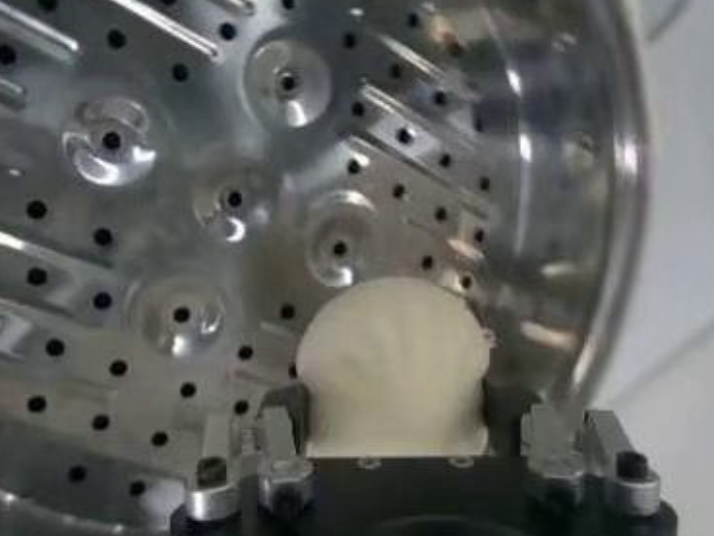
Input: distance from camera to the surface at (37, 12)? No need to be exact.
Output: roughly 22 cm
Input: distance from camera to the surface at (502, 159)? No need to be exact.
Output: roughly 30 cm
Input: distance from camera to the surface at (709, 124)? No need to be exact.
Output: roughly 55 cm
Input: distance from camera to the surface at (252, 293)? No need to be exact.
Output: roughly 27 cm
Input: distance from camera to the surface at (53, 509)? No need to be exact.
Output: roughly 25 cm
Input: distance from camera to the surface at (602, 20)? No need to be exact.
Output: roughly 23 cm
